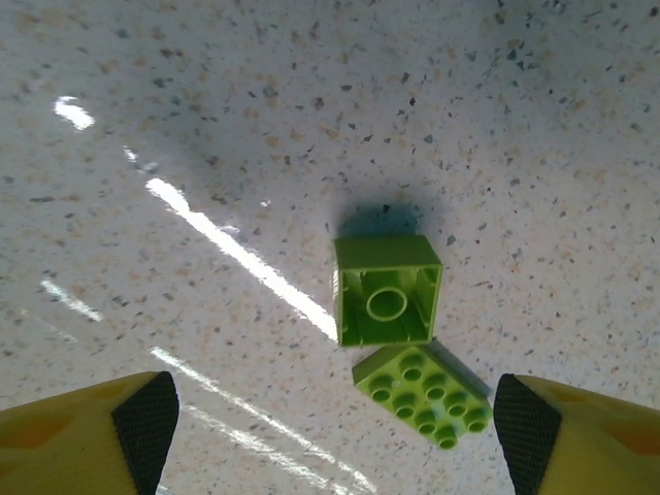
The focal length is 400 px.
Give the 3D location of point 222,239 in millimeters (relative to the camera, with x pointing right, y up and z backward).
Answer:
(-37, 2, -137)

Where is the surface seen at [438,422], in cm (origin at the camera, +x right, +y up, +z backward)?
(4.9, -7.9, -17.9)

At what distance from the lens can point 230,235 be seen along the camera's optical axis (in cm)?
13.7

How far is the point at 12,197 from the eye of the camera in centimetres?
12.4

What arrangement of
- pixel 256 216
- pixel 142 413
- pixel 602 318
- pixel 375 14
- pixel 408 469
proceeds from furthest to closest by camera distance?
pixel 408 469 > pixel 602 318 > pixel 256 216 > pixel 375 14 > pixel 142 413

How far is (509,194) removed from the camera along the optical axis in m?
0.136

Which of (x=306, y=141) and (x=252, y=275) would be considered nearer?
(x=306, y=141)

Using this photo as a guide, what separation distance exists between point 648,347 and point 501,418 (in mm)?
138

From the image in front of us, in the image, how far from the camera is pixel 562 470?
0.223 ft

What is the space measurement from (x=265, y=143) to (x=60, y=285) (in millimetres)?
91

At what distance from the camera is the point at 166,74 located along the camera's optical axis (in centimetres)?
11.1

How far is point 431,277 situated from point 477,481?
0.543ft

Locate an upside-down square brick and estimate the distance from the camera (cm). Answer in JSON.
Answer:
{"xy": [389, 292], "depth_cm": 13.3}

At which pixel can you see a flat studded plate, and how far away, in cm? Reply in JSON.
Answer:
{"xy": [423, 394], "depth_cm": 16.9}

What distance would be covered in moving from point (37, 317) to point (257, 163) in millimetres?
103

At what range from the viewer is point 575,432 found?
0.064 metres

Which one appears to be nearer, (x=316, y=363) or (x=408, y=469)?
(x=316, y=363)

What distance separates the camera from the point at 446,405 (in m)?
0.170

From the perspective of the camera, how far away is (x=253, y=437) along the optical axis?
0.190 meters
